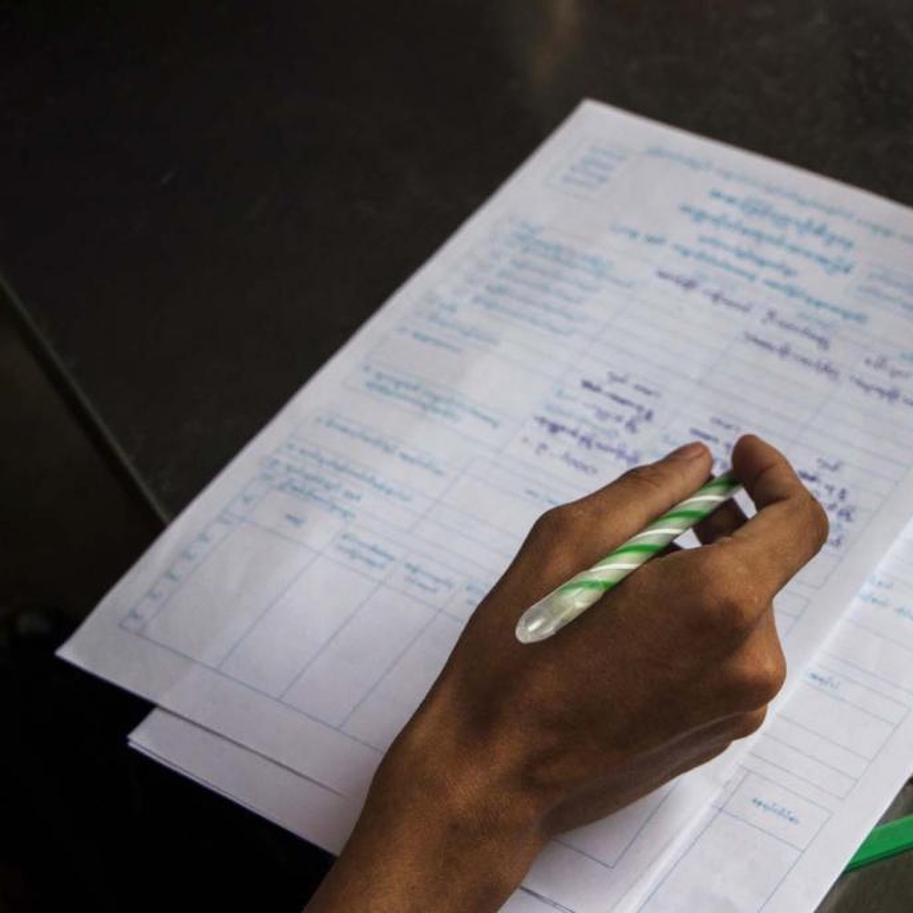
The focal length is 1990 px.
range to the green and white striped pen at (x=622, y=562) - 66.1 cm
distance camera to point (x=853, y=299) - 85.3 cm
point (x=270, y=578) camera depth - 79.3 cm
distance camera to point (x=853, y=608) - 75.5 cm
